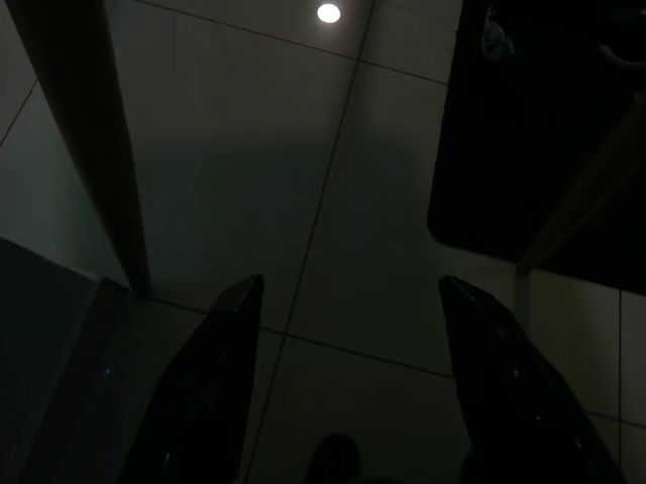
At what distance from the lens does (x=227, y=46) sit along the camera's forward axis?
886 mm

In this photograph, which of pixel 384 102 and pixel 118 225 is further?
pixel 384 102

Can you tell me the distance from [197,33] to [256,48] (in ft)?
0.443

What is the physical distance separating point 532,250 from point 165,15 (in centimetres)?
90.5

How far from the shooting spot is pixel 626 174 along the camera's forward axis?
0.471 metres

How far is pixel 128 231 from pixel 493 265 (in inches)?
25.24

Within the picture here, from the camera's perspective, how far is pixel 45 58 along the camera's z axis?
0.252m

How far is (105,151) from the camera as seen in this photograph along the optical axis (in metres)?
0.344

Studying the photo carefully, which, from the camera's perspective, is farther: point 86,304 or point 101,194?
point 86,304

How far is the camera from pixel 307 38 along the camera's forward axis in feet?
2.968

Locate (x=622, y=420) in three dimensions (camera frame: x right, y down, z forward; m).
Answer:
(0.526, 0.315, 0.702)

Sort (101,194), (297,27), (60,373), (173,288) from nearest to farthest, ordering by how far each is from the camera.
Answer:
(101,194)
(60,373)
(173,288)
(297,27)

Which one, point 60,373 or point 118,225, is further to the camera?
point 60,373

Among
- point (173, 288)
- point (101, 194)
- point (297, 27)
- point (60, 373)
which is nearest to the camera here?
point (101, 194)

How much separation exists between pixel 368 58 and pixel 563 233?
553mm

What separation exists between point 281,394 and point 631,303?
695mm

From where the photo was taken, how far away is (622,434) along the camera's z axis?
2.277ft

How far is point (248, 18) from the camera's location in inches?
35.72

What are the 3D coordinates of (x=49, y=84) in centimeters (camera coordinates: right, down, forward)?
(-18.5, -10.7, 27.4)

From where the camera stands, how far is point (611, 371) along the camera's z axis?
737 mm

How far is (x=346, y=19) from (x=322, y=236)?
523 millimetres

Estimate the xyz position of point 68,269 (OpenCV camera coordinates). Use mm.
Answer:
(-342, 38, 542)

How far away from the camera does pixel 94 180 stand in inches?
14.68
